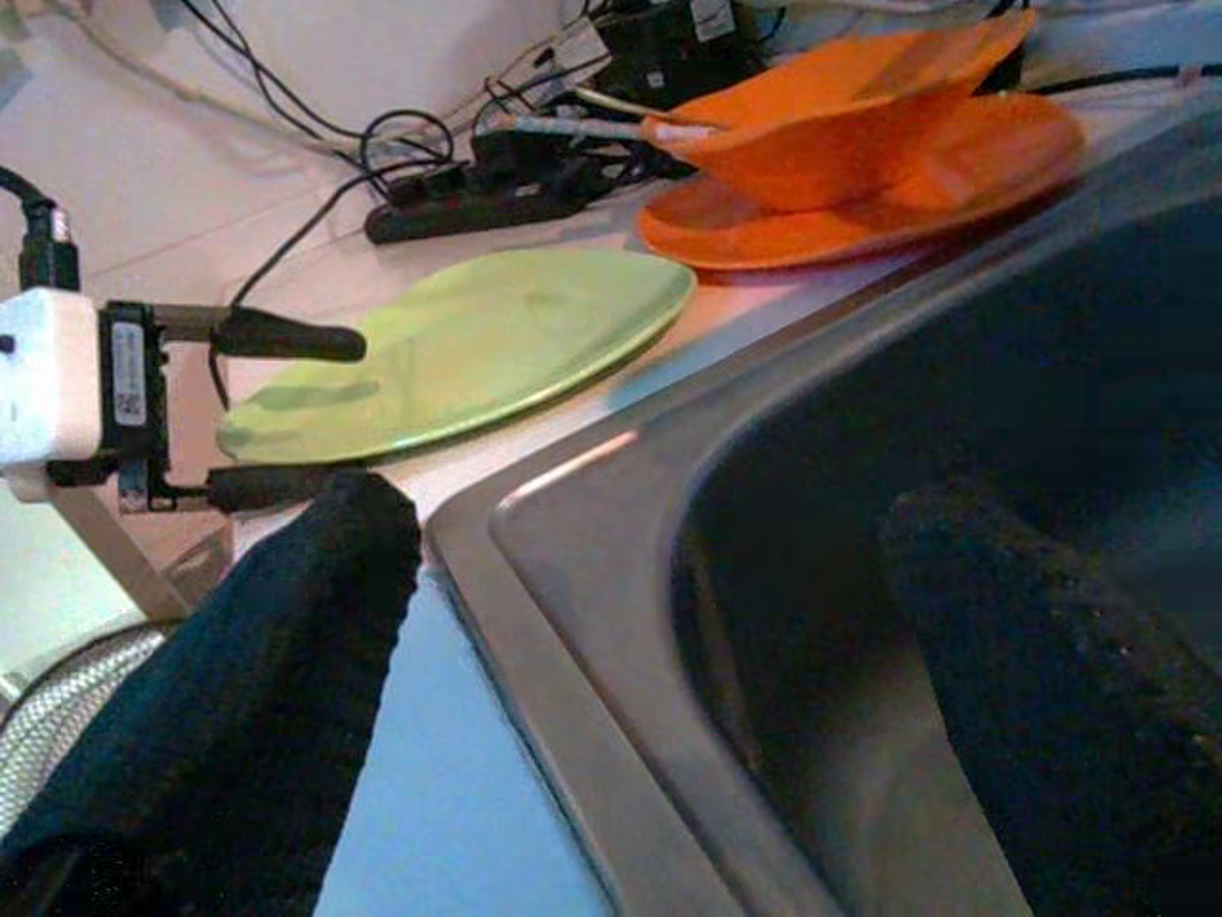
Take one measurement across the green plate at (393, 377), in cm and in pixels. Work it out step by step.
Physical size ≈ 23.0 cm
Opposite edges: (223, 448), (671, 262)
Apparent size = √((671 − 223)² + (448 − 262)²) = 485 px
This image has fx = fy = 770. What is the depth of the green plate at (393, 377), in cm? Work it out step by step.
Depth = focal length × physical size / apparent size = 770 × 23.0 / 485 = 36.5 cm
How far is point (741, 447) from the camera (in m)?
0.260
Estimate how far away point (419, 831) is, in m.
0.163
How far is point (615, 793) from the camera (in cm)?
15.1
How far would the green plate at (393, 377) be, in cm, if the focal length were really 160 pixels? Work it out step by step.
Depth = focal length × physical size / apparent size = 160 × 23.0 / 485 = 7.6 cm
